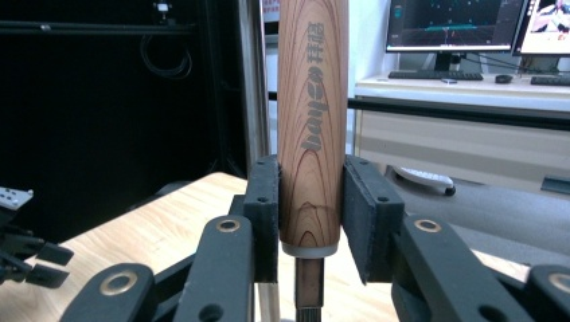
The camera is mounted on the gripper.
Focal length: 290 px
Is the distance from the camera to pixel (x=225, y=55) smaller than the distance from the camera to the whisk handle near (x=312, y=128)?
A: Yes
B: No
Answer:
B: No
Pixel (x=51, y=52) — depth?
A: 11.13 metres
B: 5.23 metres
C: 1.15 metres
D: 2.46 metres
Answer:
C: 1.15 metres
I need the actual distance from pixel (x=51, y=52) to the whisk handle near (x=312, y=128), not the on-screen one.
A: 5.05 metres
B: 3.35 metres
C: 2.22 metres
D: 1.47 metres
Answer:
D: 1.47 metres
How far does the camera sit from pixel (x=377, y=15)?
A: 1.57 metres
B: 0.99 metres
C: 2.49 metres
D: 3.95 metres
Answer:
A: 1.57 metres
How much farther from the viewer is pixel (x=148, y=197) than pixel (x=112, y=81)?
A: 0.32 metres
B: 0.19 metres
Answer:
A: 0.32 metres
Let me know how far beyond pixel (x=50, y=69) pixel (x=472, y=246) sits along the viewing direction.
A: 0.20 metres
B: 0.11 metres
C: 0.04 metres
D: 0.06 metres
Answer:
A: 0.20 metres
